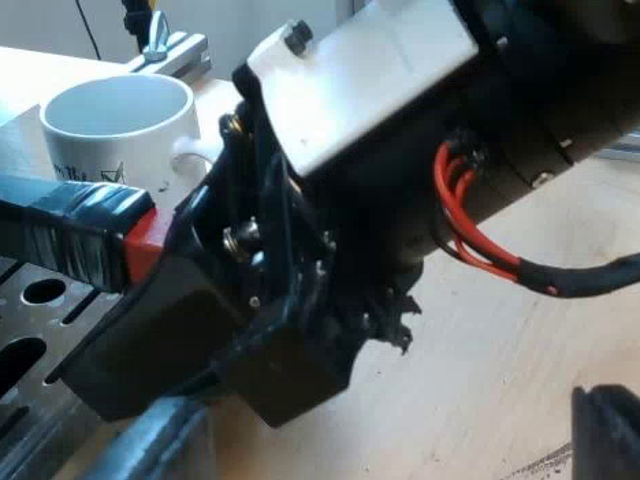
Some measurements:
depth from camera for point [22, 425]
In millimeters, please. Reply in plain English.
The estimated depth of point [22, 425] from the camera is 313 mm.

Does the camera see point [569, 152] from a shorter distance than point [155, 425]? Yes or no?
no

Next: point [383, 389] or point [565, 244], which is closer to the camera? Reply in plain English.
For point [383, 389] versus point [565, 244], closer to the camera is point [383, 389].

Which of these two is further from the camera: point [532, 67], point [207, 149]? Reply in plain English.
Comparing point [532, 67] with point [207, 149], the object at greater depth is point [207, 149].

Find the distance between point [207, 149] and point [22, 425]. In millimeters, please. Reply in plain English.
From point [207, 149] to point [22, 425] it is 177 mm.

